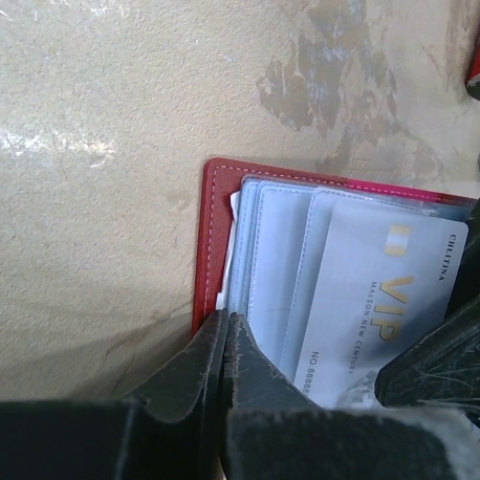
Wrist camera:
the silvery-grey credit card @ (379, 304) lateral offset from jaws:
5.8 centimeters right.
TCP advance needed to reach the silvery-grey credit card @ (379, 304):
0.8 centimeters.
